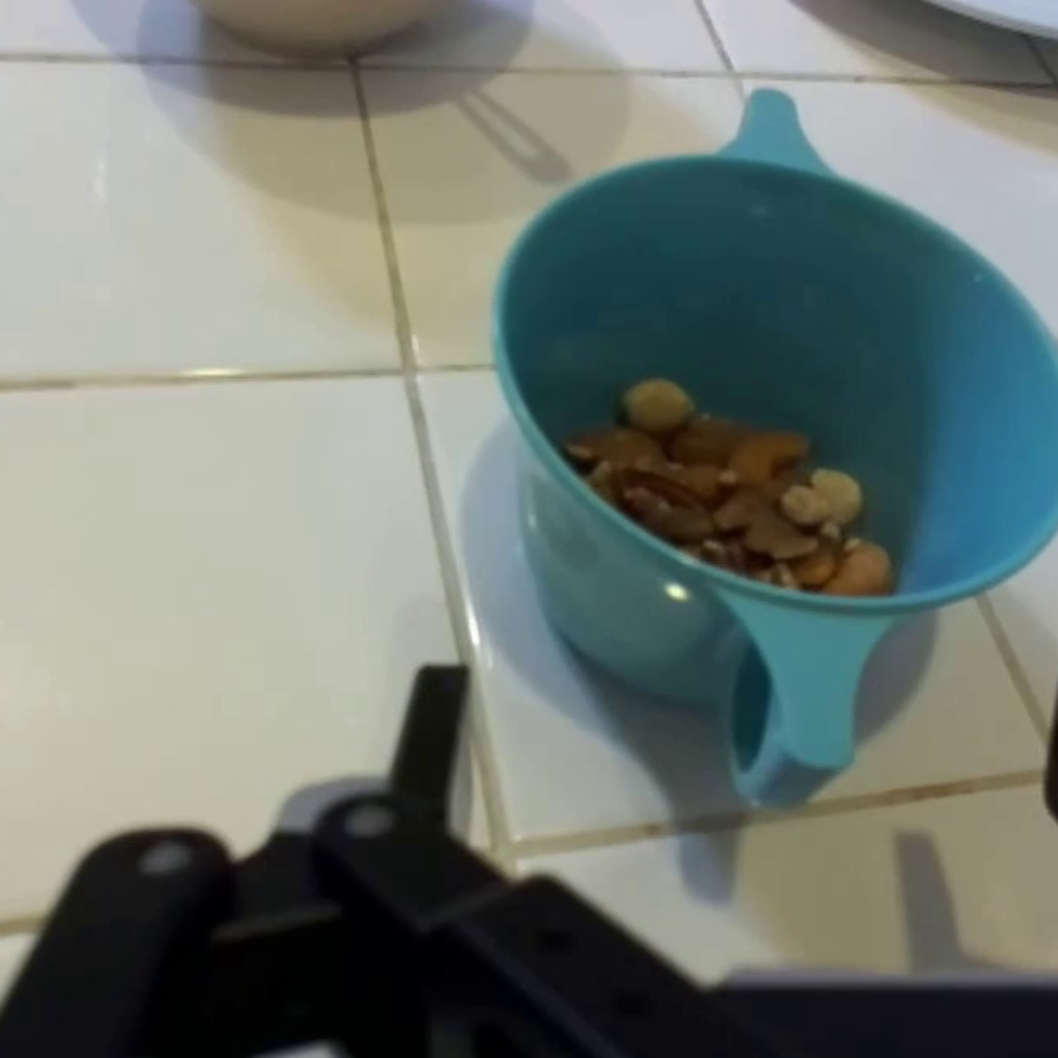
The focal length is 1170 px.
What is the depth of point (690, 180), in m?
0.21
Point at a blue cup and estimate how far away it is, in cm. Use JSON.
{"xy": [853, 361], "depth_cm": 22.9}
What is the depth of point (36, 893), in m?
0.18
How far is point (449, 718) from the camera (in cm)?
14.1
